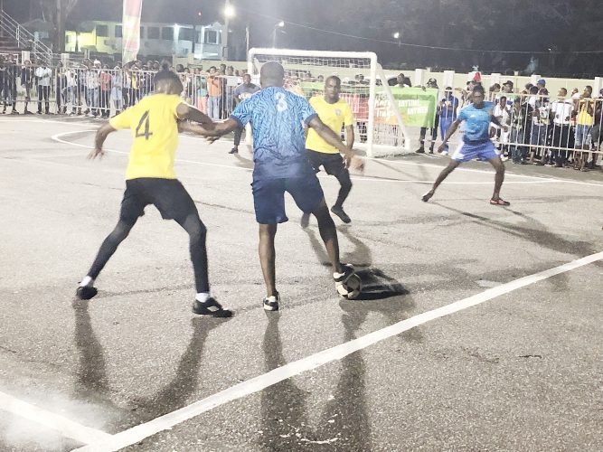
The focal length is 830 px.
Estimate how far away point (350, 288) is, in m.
6.82
